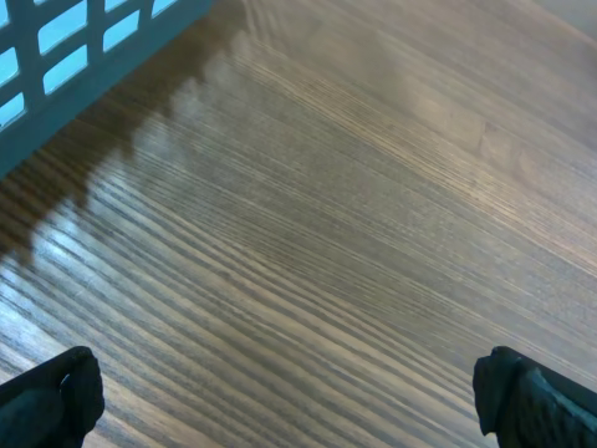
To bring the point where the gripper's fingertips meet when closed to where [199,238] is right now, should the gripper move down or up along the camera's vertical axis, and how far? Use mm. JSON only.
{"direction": "up", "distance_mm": 27}

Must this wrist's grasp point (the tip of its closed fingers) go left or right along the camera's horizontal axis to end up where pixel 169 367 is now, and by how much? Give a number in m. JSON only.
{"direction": "left", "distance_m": 0.055}

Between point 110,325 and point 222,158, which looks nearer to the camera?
point 110,325

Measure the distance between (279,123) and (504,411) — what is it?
0.22 m

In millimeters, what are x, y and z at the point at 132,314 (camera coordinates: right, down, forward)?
(-76, 41, 183)

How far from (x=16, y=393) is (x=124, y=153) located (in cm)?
17.1

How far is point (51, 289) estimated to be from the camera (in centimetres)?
17.7

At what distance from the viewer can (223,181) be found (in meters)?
0.23

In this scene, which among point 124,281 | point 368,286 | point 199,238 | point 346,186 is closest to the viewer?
point 124,281

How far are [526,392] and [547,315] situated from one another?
223 millimetres

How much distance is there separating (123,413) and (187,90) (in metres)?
0.19

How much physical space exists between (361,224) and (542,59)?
351mm

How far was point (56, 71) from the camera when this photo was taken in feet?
0.56

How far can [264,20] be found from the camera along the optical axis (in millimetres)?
313

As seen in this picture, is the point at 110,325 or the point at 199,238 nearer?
the point at 110,325

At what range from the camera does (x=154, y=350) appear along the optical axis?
0.18 m

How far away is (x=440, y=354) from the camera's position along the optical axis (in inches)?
8.92

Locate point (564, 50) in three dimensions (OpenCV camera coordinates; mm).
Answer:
(312, -204, 472)

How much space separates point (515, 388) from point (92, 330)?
0.16 m

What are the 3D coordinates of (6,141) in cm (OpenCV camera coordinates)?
(-12.6, -3.6, 17.2)

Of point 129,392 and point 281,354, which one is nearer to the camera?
point 129,392

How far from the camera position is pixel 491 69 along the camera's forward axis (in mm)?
396

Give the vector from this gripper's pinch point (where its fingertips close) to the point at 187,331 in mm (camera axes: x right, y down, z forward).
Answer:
(-50, 16, 92)

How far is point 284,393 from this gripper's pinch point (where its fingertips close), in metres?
0.10

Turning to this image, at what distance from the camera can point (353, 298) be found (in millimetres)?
225

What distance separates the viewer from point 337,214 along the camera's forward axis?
0.814 feet

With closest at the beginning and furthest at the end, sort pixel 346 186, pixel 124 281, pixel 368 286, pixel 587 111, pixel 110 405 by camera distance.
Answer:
pixel 110 405 < pixel 124 281 < pixel 368 286 < pixel 346 186 < pixel 587 111
